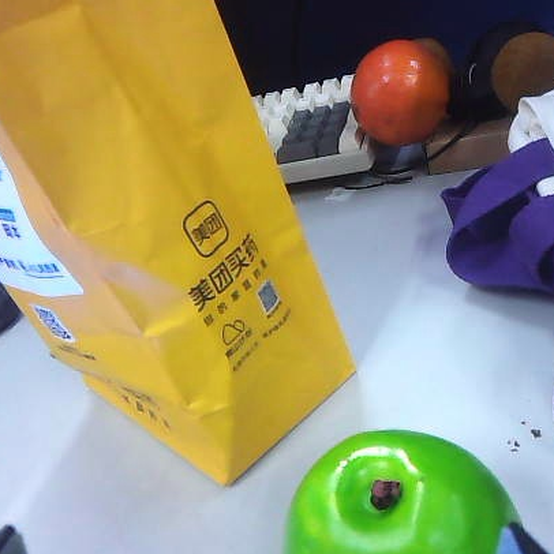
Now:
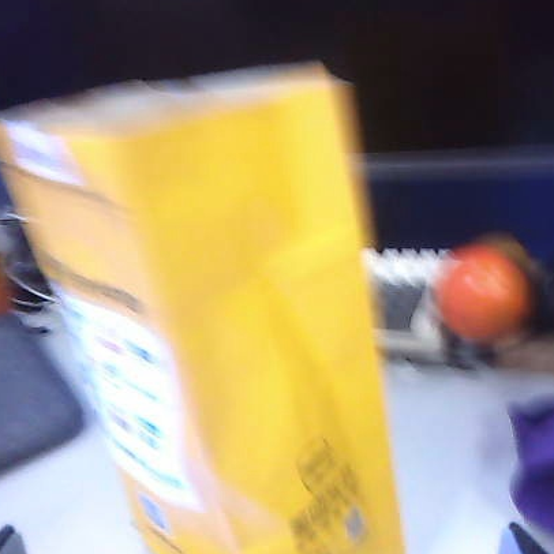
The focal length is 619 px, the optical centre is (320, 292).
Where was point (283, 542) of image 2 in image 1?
[187, 315]
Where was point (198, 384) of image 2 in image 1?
[27, 131]
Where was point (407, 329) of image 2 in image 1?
[335, 153]
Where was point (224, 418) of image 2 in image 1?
[74, 173]
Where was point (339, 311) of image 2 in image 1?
[192, 48]
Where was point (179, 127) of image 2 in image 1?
out of view
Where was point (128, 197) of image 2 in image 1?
out of view
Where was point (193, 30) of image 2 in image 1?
out of view
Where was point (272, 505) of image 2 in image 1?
[163, 274]
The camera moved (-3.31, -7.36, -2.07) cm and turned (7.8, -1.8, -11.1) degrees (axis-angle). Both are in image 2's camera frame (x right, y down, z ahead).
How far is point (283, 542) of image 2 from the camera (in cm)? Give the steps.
Match in image 1: (187, 315)
Lens distortion: small
Without the rotation = (187, 315) rotated by (-7.8, 1.8, 11.1) degrees = (196, 375)
Parallax in y = 375 − 542 = -167 px
Pixels from centre = 375 − 292 = 83 px
Depth = (focal length × move down − pixels from centre × move ahead) / parallax = (619 × (-7.36) − 83 × (-2.07)) / (-167) = (-4555.84 − (-171.81)) / (-167) = -4384.03 / (-167) = 26.3 cm
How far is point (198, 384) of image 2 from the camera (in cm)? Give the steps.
Match in image 1: (27, 131)
Lens distortion: small
Without the rotation = (27, 131) rotated by (-7.8, 1.8, 11.1) degrees = (86, 171)
Parallax in y = 171 − 384 = -213 px
Pixels from centre = 171 − 292 = -121 px
Depth = (focal length × move down − pixels from centre × move ahead) / parallax = (619 × (-7.36) − (-121) × (-2.07)) / (-213) = (-4555.84 − 250.47) / (-213) = -4806.31 / (-213) = 22.6 cm
